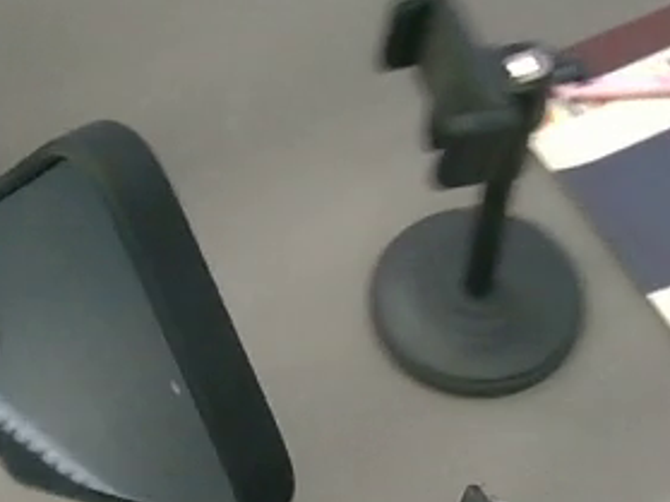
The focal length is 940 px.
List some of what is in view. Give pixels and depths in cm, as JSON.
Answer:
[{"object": "cradle", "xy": [452, 56], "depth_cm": 36.9}]

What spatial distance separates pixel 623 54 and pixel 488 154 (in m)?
0.30

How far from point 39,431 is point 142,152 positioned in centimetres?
9.7

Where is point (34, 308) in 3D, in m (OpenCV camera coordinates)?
(-0.060, 0.011, 0.184)

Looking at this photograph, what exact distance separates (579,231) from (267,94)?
0.687 ft

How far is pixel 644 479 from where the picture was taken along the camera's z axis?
1.531 ft

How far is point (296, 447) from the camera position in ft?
1.57

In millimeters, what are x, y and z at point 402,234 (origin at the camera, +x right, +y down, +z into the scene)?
(35, -8, 537)

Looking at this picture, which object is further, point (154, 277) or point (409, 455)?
point (409, 455)

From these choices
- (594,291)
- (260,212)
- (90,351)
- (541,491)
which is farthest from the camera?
(260,212)

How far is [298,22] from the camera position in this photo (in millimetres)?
651

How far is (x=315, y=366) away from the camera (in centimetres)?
50.6

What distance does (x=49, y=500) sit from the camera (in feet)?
1.52

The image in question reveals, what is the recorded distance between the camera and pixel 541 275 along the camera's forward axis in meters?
0.52

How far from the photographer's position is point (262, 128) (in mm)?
601

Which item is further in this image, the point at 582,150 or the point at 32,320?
the point at 582,150

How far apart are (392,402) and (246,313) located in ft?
0.32

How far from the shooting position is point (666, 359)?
1.652 ft
